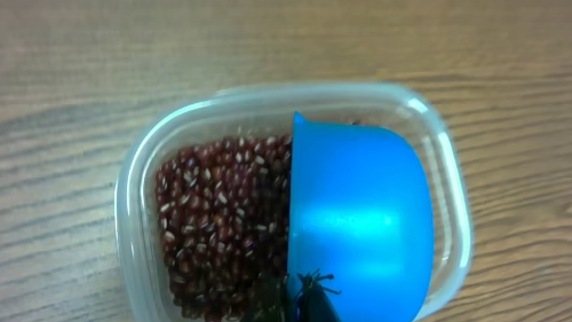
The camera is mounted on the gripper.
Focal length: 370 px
- Camera distance of pixel x=220, y=197?
- Around 7 in.
- I'd like the distance from the camera to pixel x=387, y=289.
- Around 4 in.
- which of pixel x=135, y=62 and pixel x=200, y=182 does the camera see from farther away
- Pixel x=135, y=62.
- If I'm looking through this camera, how far away is pixel x=201, y=159?
- Around 7 in.
- For this image, determine the depth of pixel x=57, y=305.
- Around 8 in.
- What is the depth value of pixel x=215, y=56?
- Around 9 in.
